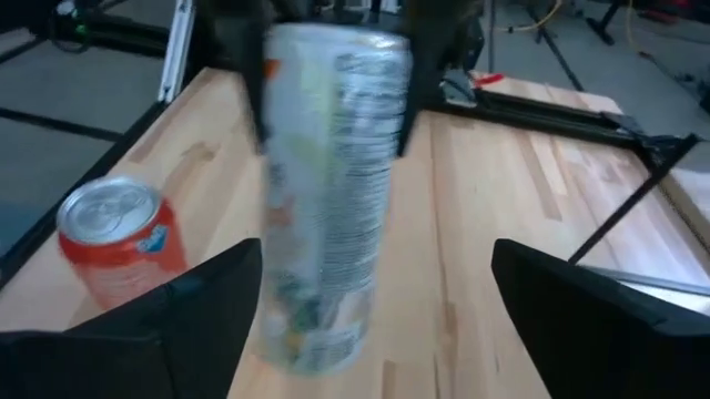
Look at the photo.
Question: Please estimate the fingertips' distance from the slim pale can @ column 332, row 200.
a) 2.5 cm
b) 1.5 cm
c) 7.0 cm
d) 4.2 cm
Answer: d

